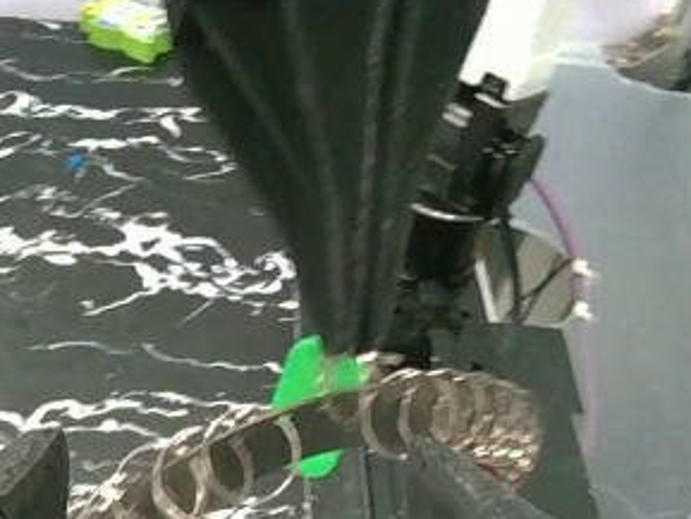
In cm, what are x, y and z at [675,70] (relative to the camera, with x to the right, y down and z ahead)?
(26.8, -15.3, 81.3)

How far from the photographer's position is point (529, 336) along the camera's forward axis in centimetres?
57.2

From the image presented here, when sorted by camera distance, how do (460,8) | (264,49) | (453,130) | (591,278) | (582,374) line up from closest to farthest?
1. (460,8)
2. (264,49)
3. (453,130)
4. (582,374)
5. (591,278)

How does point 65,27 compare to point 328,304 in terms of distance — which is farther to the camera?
point 65,27

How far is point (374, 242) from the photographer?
18.8 cm

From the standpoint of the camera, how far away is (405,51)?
6.61 inches

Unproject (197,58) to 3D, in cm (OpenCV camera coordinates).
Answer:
(-3.2, -4.3, 20.3)

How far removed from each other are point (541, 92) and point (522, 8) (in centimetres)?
5.2

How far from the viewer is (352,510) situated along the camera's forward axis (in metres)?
0.464

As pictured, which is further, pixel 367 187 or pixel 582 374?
pixel 582 374

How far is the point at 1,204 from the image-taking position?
0.572 m

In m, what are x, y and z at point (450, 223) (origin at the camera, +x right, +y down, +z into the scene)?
(0.057, -0.019, 0.533)

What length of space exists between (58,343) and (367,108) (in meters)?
0.375

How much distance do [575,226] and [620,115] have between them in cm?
15.4

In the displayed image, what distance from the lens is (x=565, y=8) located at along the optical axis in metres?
0.474

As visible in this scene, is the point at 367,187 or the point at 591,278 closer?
the point at 367,187

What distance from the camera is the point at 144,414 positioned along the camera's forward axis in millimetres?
478

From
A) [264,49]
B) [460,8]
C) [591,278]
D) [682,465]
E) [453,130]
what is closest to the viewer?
[460,8]

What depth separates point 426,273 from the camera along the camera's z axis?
571 millimetres

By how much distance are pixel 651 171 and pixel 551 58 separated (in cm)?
26.7

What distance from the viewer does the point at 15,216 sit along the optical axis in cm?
56.7

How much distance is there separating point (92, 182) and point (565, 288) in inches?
12.20

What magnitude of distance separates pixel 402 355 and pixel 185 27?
0.363 metres
